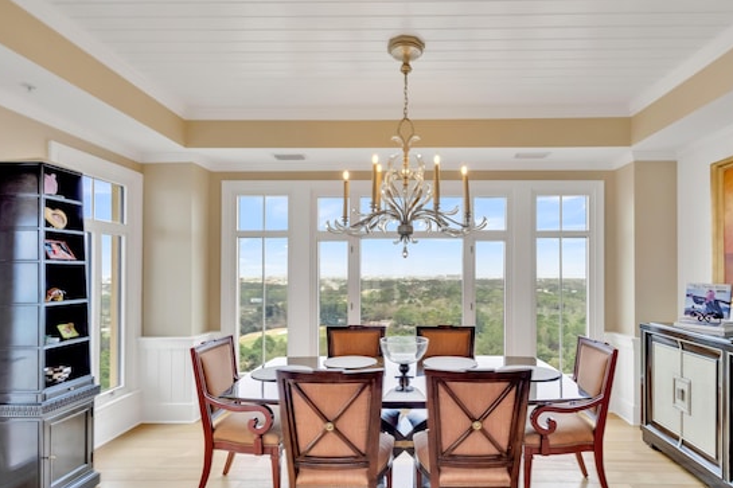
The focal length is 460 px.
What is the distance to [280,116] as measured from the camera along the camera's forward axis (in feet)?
12.9

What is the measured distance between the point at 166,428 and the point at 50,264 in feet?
6.45

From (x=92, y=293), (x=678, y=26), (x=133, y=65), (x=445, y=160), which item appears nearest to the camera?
(x=678, y=26)

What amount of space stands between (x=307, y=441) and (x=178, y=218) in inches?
110

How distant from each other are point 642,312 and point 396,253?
230cm

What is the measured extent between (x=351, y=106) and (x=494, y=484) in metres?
2.95

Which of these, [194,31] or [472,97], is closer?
[194,31]

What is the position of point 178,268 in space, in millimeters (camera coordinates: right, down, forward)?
(-1735, 226, 4229)

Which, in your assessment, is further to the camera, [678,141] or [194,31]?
[678,141]

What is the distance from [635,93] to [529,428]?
2.66 meters

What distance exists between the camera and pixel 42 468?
101 inches

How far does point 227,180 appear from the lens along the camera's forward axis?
4.64 meters

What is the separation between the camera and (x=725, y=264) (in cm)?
342

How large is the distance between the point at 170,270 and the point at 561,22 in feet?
12.0

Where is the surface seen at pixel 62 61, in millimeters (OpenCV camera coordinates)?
(-1676, -1007, 2564)

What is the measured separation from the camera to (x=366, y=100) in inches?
146

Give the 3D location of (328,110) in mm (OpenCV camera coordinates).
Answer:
(-317, -1121, 3891)

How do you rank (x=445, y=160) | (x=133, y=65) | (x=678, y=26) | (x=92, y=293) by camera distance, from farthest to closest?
(x=445, y=160) → (x=92, y=293) → (x=133, y=65) → (x=678, y=26)

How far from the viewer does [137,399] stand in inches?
163

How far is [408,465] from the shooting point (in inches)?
125

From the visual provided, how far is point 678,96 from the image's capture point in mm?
3177

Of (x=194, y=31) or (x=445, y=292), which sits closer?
(x=194, y=31)

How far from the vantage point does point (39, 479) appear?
2.56 meters
